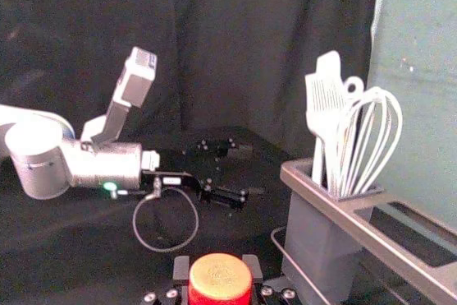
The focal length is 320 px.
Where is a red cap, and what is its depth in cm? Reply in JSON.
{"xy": [221, 279], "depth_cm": 13.1}
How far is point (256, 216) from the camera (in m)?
0.505
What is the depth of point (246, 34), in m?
0.781
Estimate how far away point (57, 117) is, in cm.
41.3
